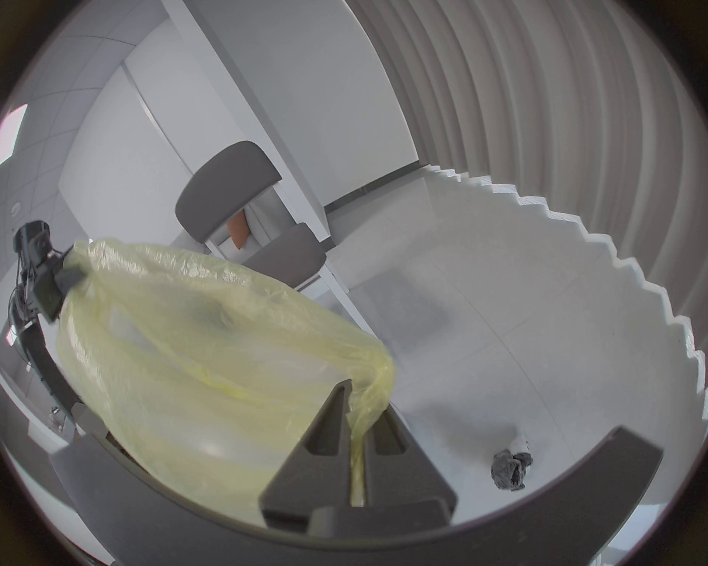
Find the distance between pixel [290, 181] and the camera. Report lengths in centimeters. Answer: 104.9 cm
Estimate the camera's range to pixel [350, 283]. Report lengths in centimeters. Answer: 101.8 cm
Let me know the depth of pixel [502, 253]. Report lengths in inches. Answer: 27.8 in
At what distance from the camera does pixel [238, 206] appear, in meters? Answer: 0.577 m
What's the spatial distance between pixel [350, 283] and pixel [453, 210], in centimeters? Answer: 79.1 cm
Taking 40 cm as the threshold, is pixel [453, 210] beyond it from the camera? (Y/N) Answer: Y
